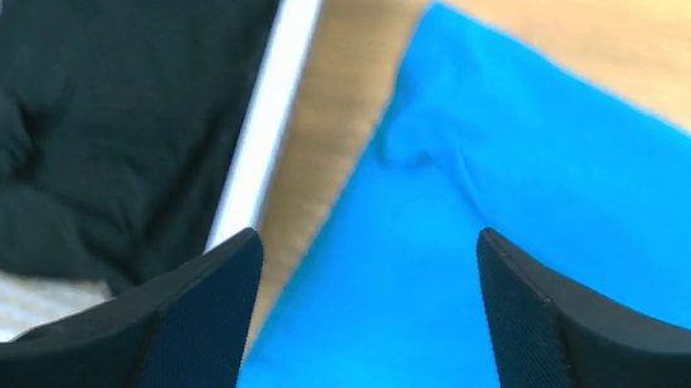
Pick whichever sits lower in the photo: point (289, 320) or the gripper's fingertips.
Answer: point (289, 320)
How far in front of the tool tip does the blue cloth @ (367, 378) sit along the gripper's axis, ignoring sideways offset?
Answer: 0.8 centimeters
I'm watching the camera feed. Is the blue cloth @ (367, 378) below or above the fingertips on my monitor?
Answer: below
